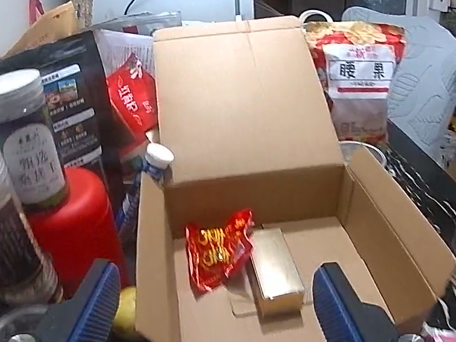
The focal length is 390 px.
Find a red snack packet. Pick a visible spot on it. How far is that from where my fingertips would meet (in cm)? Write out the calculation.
Where the fingertips would meet: pixel (211, 266), depth ≈ 13.1 cm
Red snack packet: pixel (215, 252), depth ≈ 43.6 cm
Ahead = object depth − fingertip depth = 43.6 − 13.1 = 30.5 cm
Right of the fingertips ≈ 0.4 cm
Down from the fingertips ≈ 6.5 cm
Distance = √(ahead² + right² + down²) = √(30.5² + 0.4² + 6.5²) = 31.2 cm
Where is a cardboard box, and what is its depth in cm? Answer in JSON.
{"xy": [243, 111], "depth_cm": 50.1}
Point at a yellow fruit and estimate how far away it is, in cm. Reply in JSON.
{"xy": [125, 323], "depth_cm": 35.0}
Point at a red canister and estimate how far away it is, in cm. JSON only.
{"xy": [76, 233], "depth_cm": 33.2}
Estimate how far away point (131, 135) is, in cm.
47.5
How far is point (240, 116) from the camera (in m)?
0.498
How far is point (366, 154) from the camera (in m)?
0.439
